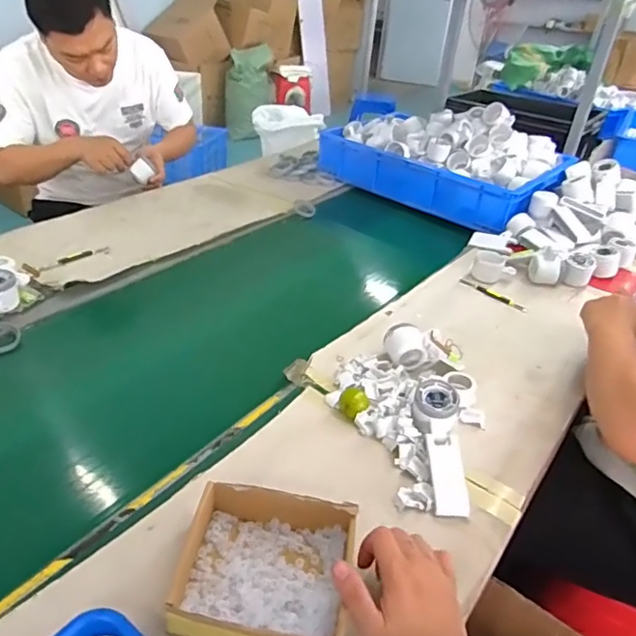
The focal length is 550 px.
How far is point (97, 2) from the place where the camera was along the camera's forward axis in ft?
4.283

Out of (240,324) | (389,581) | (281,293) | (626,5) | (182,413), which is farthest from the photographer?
(626,5)

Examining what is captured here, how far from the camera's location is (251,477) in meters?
0.659

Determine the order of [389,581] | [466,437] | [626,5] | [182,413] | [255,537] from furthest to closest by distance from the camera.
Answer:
1. [626,5]
2. [182,413]
3. [466,437]
4. [255,537]
5. [389,581]

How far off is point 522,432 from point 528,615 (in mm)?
277

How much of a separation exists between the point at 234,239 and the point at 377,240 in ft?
1.366

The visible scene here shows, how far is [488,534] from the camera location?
2.052ft

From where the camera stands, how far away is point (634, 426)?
2.019 ft

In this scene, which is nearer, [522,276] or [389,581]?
[389,581]

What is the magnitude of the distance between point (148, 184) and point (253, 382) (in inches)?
33.61

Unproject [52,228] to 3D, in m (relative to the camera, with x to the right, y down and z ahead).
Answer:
(-0.586, -0.197, 1.194)

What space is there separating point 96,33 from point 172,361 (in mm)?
915

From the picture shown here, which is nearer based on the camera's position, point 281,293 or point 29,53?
point 281,293

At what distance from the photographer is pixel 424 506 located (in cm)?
64.5

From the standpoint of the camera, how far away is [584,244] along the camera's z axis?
1.302 metres

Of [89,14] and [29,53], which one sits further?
[29,53]

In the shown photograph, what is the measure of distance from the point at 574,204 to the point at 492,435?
2.733ft

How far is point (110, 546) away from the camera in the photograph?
1.857 ft

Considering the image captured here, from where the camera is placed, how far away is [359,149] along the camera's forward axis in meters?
1.578

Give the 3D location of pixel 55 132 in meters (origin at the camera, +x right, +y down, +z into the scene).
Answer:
(-0.755, -0.533, 1.553)

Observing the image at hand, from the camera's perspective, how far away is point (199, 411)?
34.19 inches

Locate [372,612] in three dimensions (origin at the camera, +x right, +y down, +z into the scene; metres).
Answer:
(0.048, 0.257, 0.481)

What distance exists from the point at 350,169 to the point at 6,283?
1.010 metres
